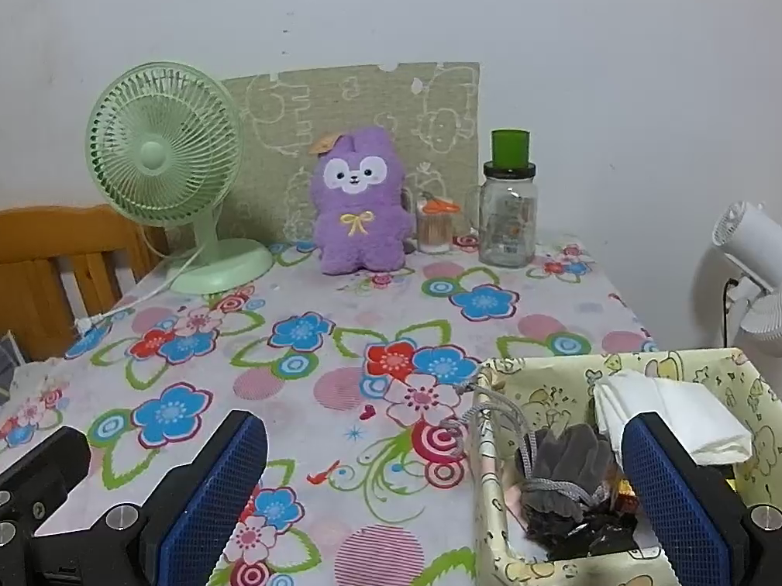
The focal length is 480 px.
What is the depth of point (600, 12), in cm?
63.7
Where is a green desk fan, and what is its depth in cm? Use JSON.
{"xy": [164, 127], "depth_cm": 47.5}
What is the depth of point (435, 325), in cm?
53.0
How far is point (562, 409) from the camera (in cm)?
30.8
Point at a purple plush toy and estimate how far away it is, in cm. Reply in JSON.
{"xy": [362, 225], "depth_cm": 63.8}
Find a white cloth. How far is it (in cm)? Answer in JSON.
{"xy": [715, 439], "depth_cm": 22.9}
